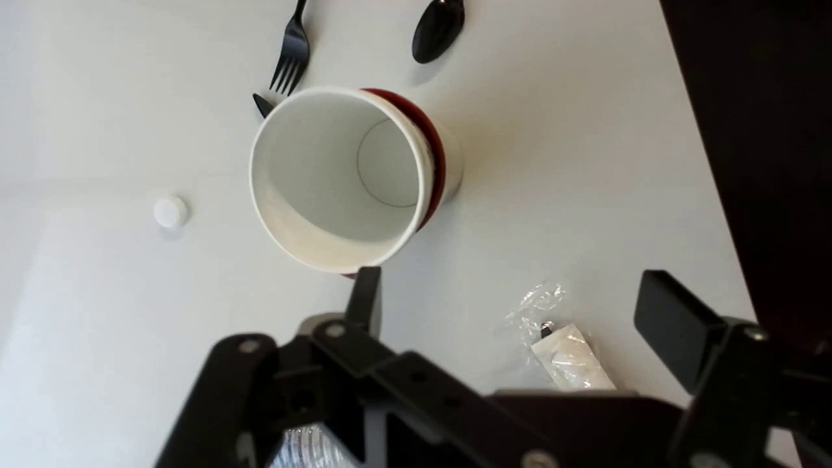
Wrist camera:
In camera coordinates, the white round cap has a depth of 42.3 centimetres.
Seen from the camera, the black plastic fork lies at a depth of 36.8 centimetres.
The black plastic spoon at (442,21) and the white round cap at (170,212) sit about 28.4 centimetres from each other.
